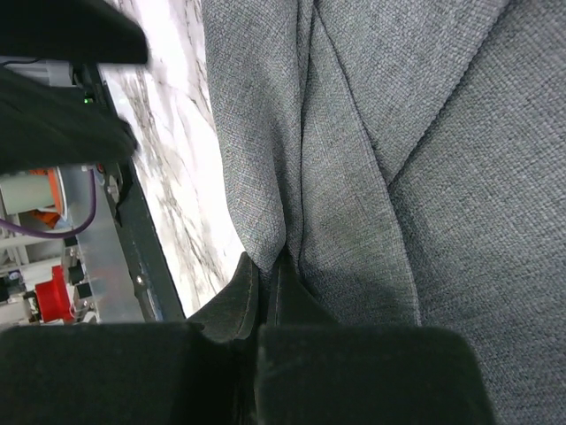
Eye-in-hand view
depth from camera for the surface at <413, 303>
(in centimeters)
10.2 centimeters
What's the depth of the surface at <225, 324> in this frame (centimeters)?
7.5 centimeters
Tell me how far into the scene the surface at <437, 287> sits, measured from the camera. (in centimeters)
10.2 centimeters
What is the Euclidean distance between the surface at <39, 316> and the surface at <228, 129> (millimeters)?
1115 millimeters
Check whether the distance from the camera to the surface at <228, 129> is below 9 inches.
yes
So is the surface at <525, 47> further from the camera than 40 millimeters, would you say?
yes
